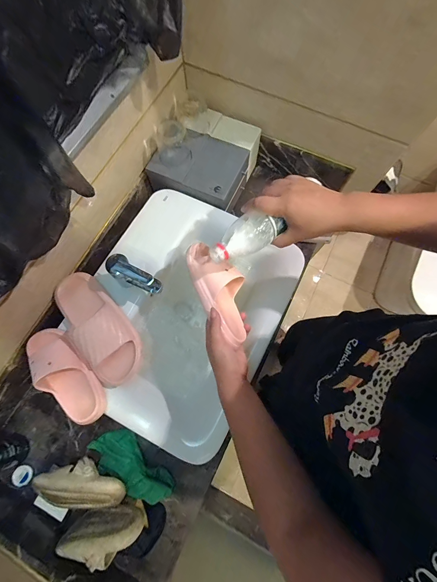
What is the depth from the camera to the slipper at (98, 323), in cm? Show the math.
Opposite edges: (59, 284), (133, 375)
Physical size across the line of sight ≈ 25.0 cm
Size in the image = sqrt((133 - 59)^2 + (375 - 284)^2) = 117 px
Focal length ≈ 260 px
Distance from the camera = focal length * physical size / size in the image = 260 * 25.0 / 117 = 55.6 cm
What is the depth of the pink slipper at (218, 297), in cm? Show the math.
Opposite edges: (198, 242), (241, 345)
Physical size across the line of sight ≈ 21.3 cm
Size in the image = sqrt((241 - 198)^2 + (345 - 242)^2) = 112 px
Distance from the camera = focal length * physical size / size in the image = 260 * 21.3 / 112 = 49.4 cm
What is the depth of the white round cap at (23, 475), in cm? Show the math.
Opposite edges: (21, 464), (21, 487)
Physical size across the line of sight ≈ 5.1 cm
Size in the image = 487 - 464 = 23 px
Distance from the camera = focal length * physical size / size in the image = 260 * 5.1 / 23 = 57.7 cm
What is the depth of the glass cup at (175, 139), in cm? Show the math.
Opposite edges: (174, 119), (174, 167)
Physical size across the line of sight ≈ 12.5 cm
Size in the image = 167 - 119 = 48 px
Distance from the camera = focal length * physical size / size in the image = 260 * 12.5 / 48 = 67.7 cm
